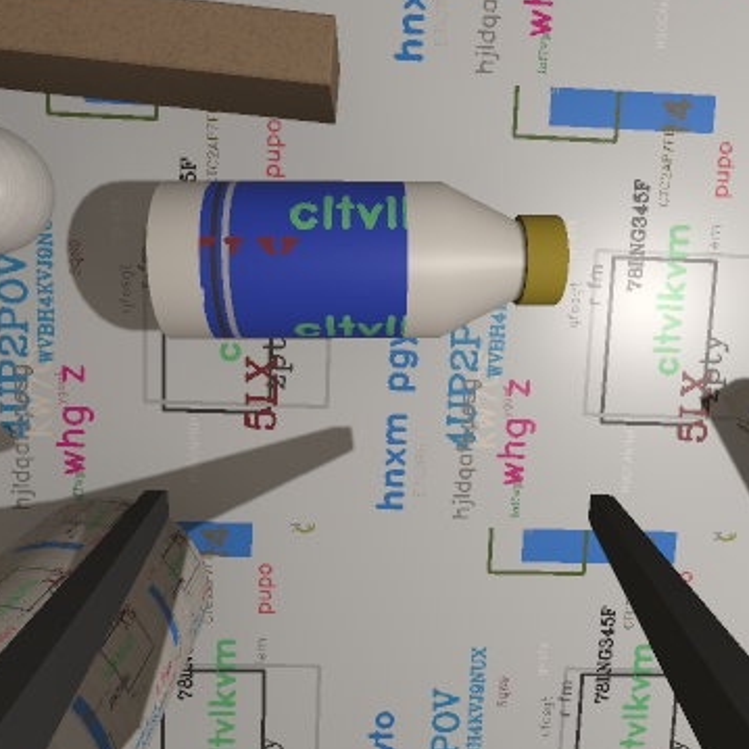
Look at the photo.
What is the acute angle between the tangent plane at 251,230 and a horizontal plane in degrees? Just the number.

20

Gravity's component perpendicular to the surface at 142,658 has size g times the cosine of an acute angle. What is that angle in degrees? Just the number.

90

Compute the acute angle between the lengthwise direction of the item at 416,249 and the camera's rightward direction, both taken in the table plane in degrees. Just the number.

0

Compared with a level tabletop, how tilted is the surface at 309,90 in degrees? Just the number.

89

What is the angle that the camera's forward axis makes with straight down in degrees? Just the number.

9

